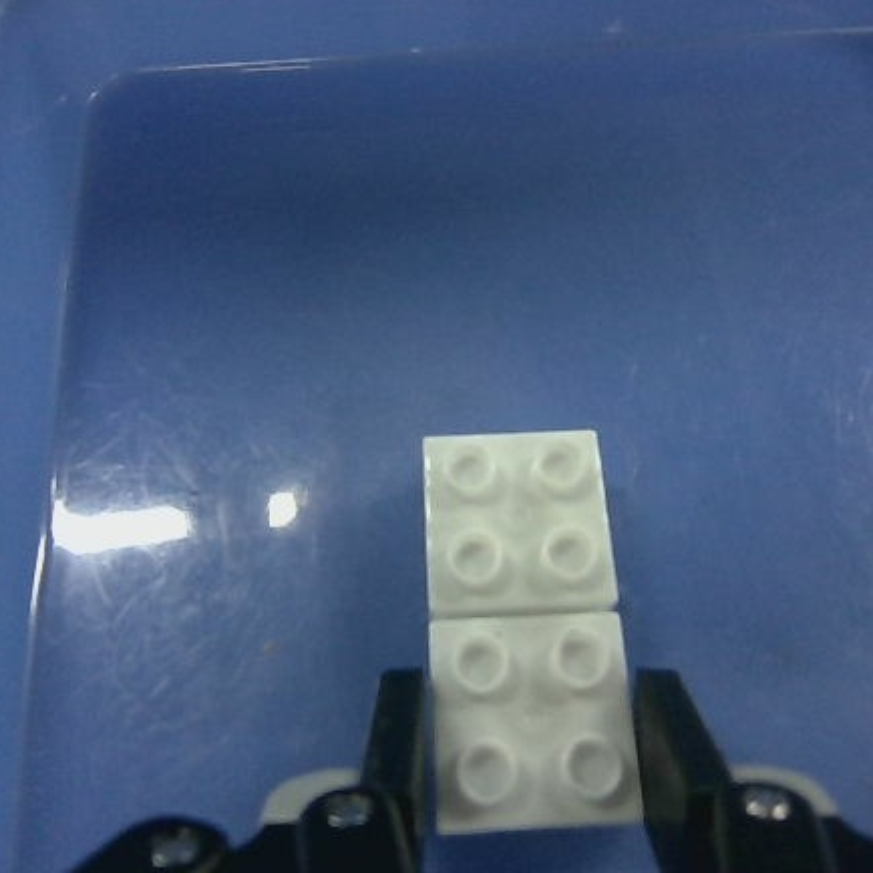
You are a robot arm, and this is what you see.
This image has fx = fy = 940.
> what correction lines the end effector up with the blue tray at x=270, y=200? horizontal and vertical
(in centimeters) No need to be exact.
6 to the left, 10 up
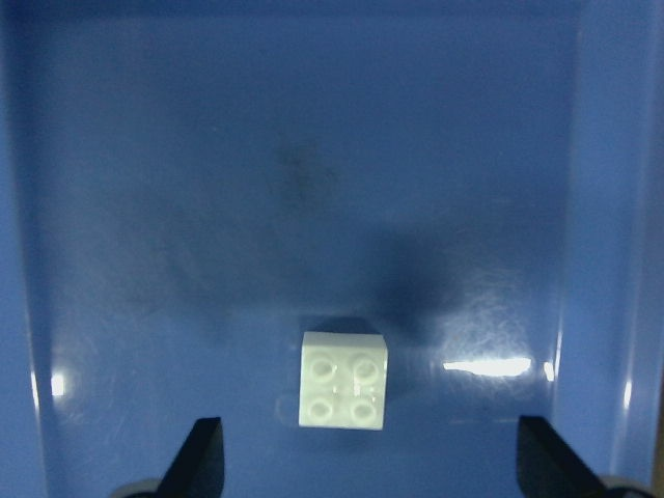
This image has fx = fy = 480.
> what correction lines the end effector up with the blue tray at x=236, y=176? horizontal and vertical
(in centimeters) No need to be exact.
5 to the left, 8 up
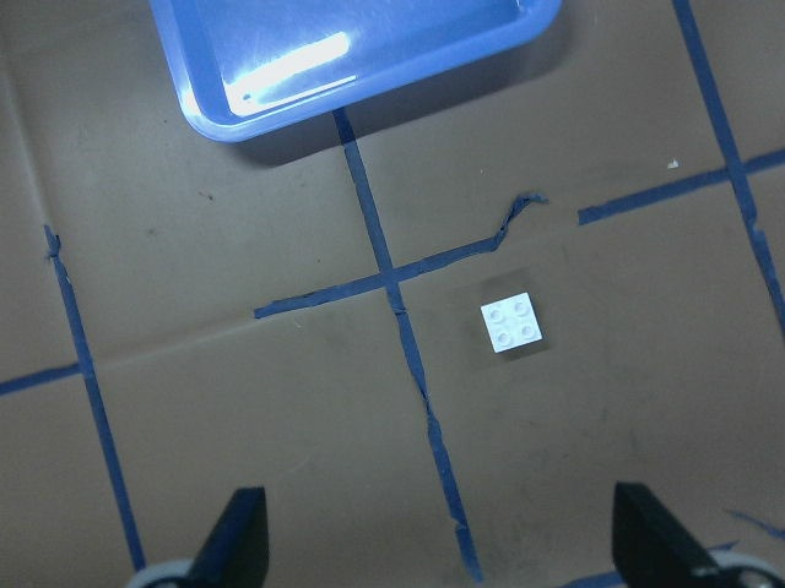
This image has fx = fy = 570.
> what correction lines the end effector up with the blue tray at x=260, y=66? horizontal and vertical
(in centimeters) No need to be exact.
11 to the left, 19 up
